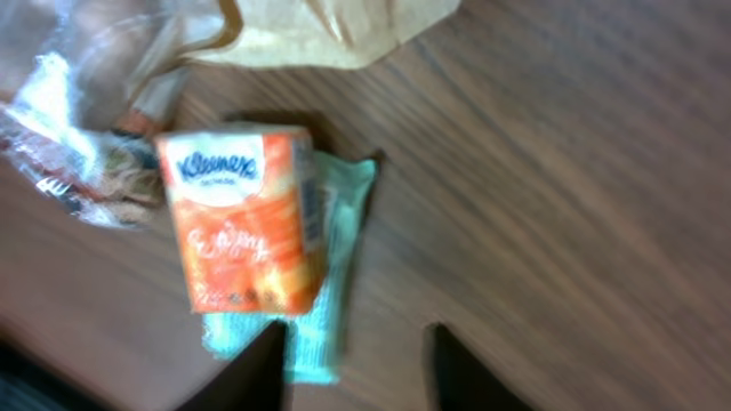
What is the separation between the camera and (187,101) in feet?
0.57

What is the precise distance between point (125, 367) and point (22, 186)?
0.473 ft

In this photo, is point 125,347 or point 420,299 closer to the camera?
point 420,299

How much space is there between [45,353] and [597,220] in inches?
15.31

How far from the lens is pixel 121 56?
141mm

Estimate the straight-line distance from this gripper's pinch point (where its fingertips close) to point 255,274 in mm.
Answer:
66

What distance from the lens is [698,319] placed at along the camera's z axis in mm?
159

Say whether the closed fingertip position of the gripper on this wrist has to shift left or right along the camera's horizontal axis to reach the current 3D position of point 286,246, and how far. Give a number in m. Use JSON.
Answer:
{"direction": "left", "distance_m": 0.029}

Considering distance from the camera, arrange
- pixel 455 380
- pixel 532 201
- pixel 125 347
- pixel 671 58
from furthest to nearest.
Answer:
pixel 125 347 > pixel 532 201 > pixel 671 58 > pixel 455 380

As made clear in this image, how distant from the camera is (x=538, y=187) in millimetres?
152

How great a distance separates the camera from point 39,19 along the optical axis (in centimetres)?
13.6

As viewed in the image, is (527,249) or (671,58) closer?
(671,58)

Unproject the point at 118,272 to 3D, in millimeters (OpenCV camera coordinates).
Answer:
(-154, 43, 232)

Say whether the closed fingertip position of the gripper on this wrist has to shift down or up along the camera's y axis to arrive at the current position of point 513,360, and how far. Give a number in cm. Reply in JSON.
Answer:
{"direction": "down", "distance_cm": 4.6}

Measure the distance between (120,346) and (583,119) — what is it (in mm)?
316

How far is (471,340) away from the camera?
0.628ft

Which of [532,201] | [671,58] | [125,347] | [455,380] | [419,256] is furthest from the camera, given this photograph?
[125,347]

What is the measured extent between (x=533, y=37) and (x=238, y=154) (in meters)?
0.11

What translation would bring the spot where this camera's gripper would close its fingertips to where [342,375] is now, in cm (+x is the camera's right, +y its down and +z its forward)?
(-1.2, 6.9, 12.9)

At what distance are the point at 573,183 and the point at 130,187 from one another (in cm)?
19.3

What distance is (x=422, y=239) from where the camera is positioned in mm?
174

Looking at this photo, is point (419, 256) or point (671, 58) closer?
point (671, 58)

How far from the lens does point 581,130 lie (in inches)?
5.52

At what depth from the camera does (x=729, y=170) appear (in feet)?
0.44

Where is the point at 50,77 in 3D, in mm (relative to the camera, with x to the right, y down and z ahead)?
(-122, -50, 144)

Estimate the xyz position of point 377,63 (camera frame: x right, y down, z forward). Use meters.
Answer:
(0.006, -0.056, 0.147)

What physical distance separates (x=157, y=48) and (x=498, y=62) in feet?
0.43
